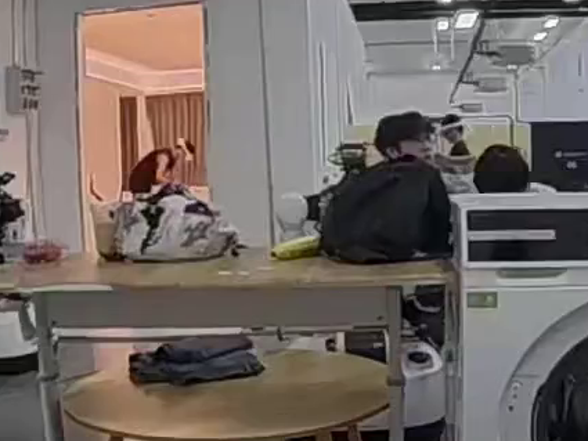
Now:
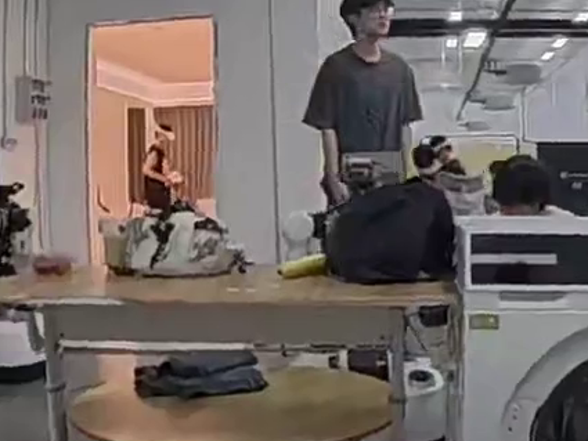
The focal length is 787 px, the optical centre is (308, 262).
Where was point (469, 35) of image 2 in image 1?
[461, 16]
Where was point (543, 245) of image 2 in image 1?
[540, 221]
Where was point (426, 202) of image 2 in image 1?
[420, 181]
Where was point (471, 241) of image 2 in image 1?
[467, 219]
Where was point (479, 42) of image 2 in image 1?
[470, 23]
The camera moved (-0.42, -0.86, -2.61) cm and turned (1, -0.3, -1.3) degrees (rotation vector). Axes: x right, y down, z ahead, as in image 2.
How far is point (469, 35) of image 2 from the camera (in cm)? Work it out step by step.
Match in image 1: (461, 16)
Lens distortion: too large to triangulate
Depth ≈ 787.8 cm
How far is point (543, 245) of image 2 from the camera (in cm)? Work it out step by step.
Match in image 1: (540, 221)
Lens distortion: too large to triangulate
Depth ≈ 124.6 cm
